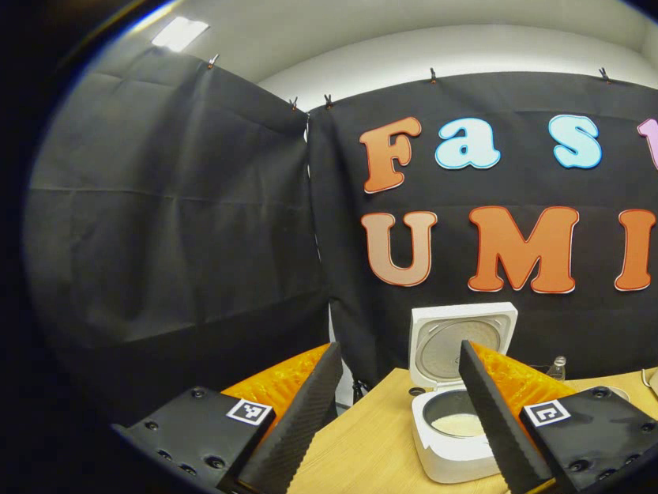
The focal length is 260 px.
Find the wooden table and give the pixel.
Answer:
[367,462]

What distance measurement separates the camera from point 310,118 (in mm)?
1220

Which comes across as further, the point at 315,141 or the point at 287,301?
the point at 315,141

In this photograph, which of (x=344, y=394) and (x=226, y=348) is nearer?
(x=226, y=348)

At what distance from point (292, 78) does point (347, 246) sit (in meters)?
1.34

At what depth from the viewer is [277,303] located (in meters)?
0.94

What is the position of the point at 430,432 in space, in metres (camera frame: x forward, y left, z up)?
(0.332, -0.157, -0.411)

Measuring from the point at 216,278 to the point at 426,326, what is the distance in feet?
2.09

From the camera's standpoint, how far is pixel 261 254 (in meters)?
0.92

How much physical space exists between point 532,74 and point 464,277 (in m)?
0.98

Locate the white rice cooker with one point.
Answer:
[455,438]

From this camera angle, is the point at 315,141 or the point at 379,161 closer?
the point at 379,161

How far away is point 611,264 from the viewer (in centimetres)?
40.4

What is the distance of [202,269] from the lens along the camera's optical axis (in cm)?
71.8

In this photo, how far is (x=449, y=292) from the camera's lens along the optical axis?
2.623ft

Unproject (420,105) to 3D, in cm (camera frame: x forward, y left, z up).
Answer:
(83.3, -33.3, 66.4)

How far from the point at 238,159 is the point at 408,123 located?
2.244 ft

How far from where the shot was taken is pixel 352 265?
112.5cm

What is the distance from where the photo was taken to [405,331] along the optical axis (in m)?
0.96
